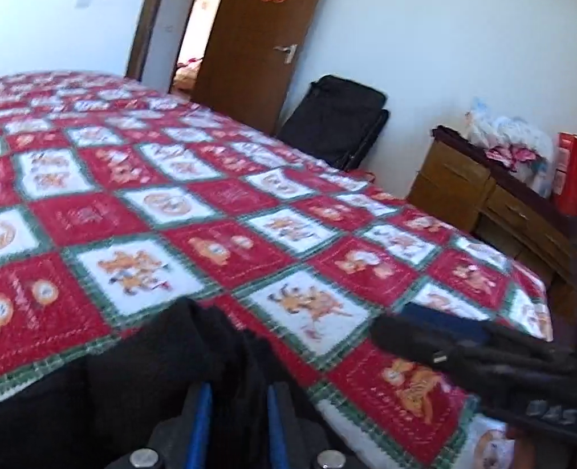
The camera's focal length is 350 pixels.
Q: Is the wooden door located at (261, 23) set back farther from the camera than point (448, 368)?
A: Yep
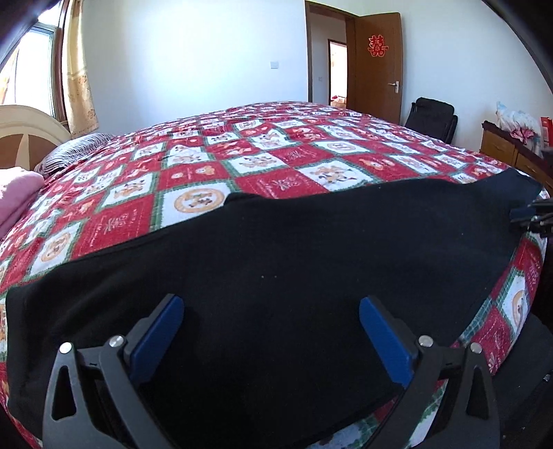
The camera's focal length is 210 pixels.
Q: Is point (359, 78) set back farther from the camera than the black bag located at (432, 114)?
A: Yep
